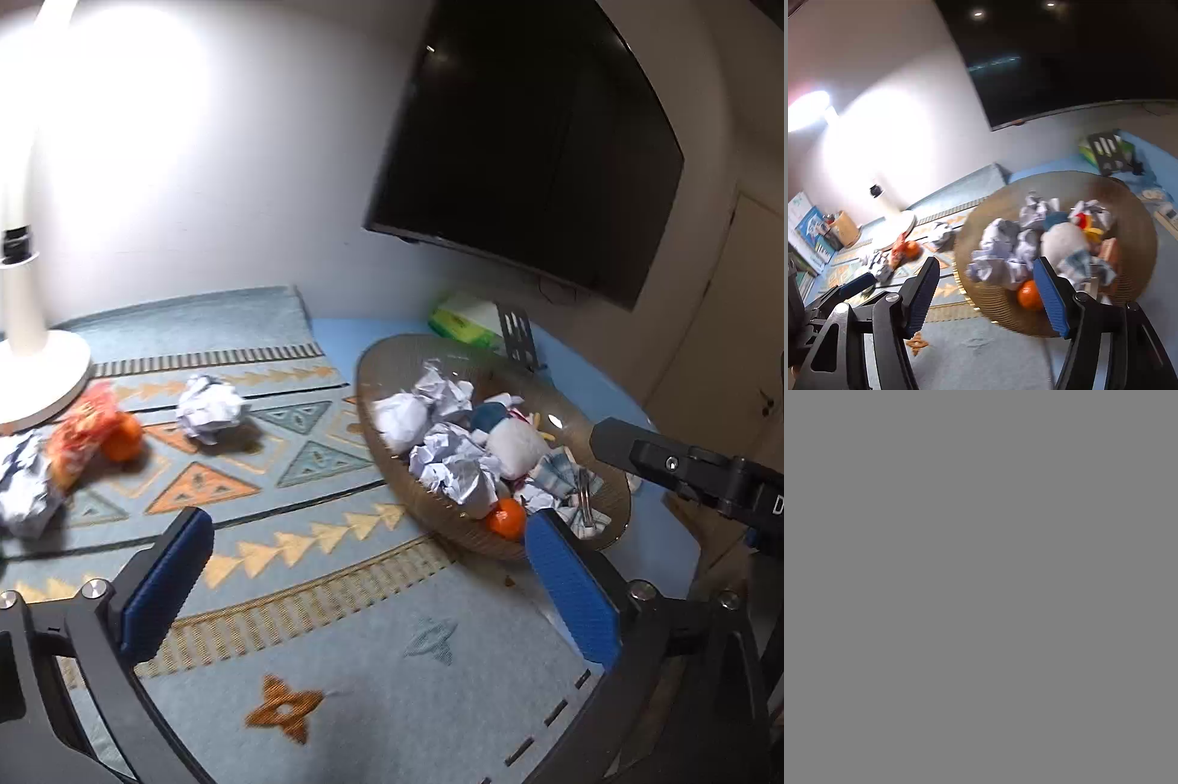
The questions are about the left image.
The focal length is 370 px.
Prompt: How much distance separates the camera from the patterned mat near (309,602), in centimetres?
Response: 19.3 centimetres

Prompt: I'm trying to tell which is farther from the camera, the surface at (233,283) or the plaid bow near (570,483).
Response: The surface at (233,283)

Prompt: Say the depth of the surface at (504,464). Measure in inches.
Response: 11.0 inches

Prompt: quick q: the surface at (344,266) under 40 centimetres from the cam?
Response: No

